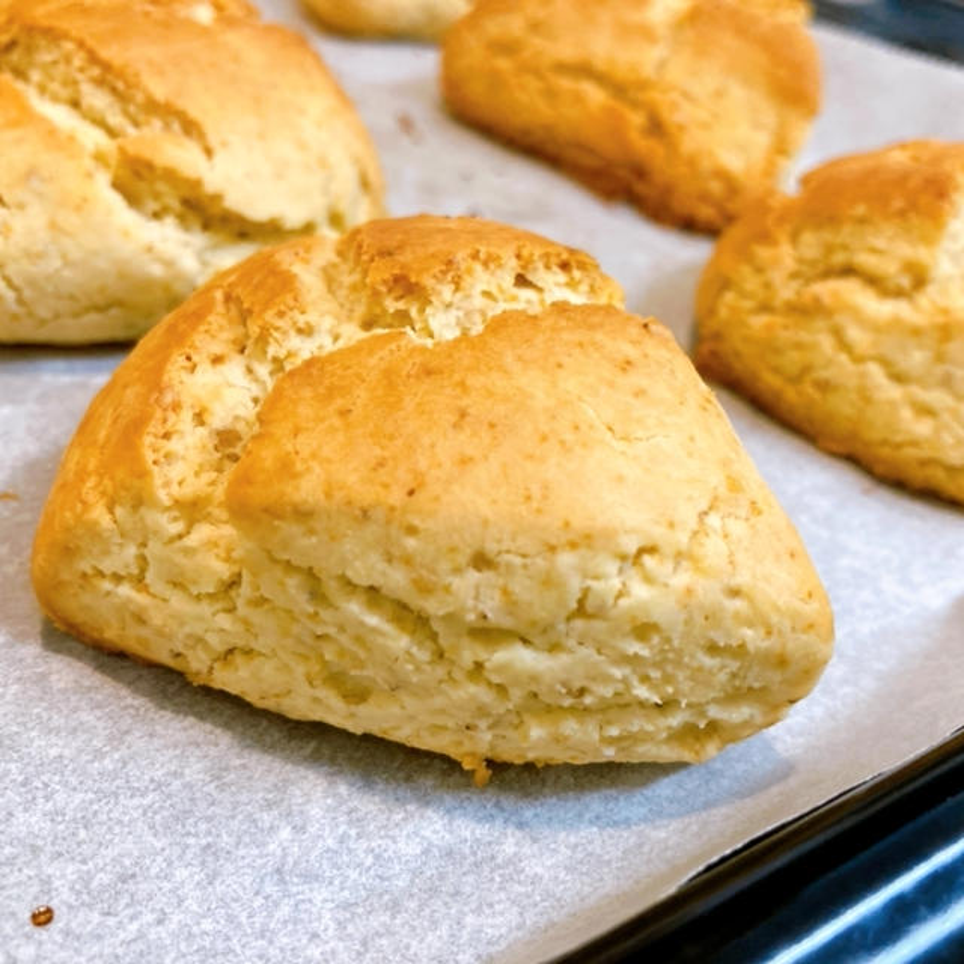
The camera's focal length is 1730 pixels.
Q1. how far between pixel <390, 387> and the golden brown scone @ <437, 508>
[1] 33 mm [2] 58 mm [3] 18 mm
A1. [3] 18 mm

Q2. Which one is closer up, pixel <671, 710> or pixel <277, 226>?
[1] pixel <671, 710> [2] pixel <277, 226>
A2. [1] pixel <671, 710>

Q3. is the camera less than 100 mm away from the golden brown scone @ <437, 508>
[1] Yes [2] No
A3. [2] No

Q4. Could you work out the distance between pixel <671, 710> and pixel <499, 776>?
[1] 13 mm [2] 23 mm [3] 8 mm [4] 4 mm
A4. [2] 23 mm

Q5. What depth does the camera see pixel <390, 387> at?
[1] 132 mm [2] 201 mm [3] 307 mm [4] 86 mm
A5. [2] 201 mm

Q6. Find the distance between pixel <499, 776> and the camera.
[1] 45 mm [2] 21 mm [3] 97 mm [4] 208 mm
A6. [4] 208 mm

